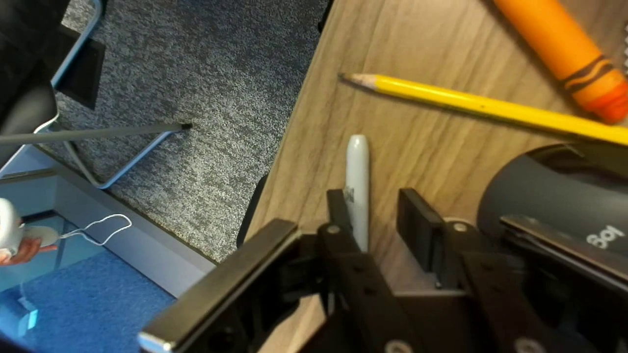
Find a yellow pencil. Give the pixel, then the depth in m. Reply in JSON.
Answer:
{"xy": [466, 102], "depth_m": 0.148}

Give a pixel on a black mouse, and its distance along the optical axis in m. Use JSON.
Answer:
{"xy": [559, 190], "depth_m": 0.129}

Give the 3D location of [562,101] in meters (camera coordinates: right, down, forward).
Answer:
(0.097, -0.029, 0.141)

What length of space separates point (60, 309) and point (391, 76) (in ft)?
4.133

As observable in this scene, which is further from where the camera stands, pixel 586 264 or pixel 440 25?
pixel 440 25

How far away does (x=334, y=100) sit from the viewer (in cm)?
17.9

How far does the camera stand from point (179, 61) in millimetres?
1090

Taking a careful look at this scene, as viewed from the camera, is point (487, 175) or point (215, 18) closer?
point (487, 175)

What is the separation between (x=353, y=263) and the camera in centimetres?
9.8

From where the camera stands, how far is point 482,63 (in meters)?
0.151

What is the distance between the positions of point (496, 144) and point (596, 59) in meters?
0.045

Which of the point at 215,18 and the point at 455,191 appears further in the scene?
the point at 215,18

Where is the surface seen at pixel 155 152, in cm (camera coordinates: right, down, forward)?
(-52.3, -8.1, 119.6)

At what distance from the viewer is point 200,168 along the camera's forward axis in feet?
3.775

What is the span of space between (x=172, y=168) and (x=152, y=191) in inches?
5.09

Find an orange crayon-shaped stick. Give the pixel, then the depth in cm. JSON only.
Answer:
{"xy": [559, 44], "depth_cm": 12.8}

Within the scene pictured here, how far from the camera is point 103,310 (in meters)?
1.102

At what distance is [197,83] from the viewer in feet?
3.571

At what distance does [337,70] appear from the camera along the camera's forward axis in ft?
0.576

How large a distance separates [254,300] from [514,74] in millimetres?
133

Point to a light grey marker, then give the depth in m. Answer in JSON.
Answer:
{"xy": [358, 181], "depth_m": 0.167}
